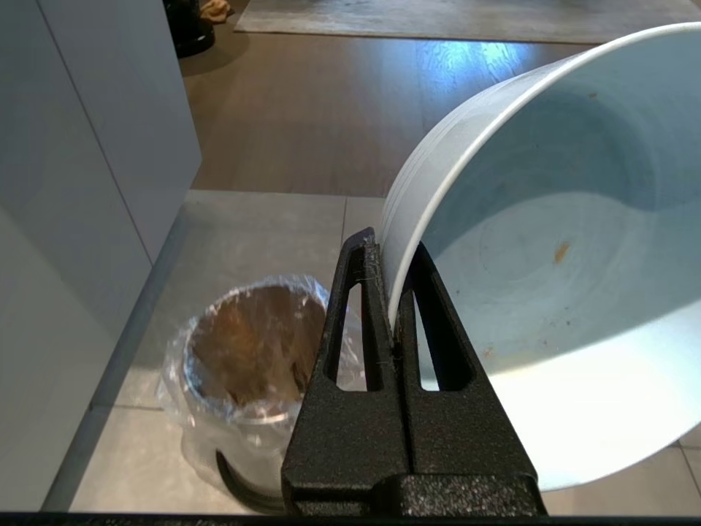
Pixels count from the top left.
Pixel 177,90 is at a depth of 968 millimetres.
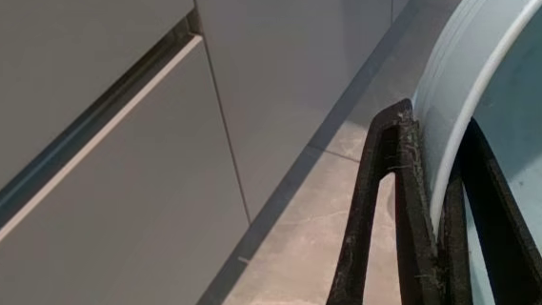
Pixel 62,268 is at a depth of 542 millimetres.
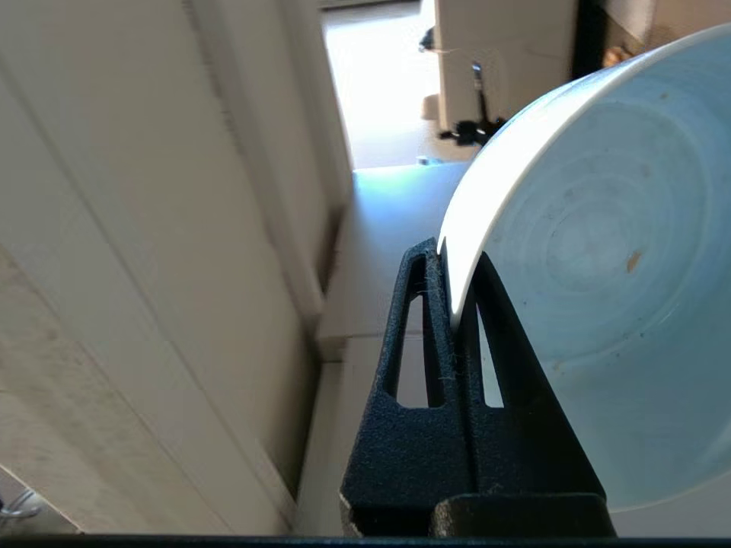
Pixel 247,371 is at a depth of 416 millimetres.
